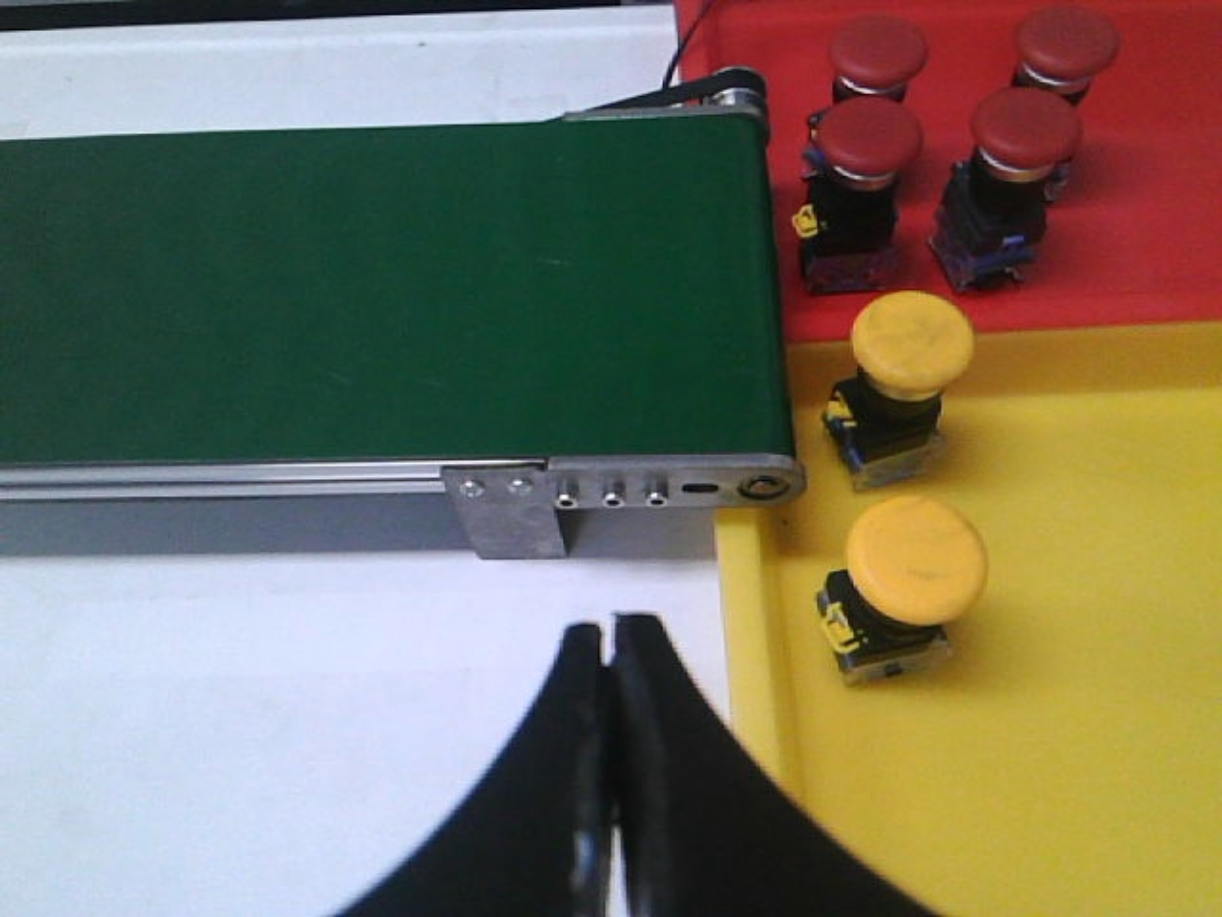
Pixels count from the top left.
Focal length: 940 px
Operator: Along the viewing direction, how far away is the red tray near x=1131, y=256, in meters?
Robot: 0.403
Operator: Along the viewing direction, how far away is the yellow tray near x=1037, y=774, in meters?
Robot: 0.304
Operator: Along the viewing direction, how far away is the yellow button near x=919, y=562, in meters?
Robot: 0.262
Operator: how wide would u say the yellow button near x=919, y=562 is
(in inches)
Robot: 1.5
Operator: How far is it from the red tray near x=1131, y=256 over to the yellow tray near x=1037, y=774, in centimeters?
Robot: 22.6
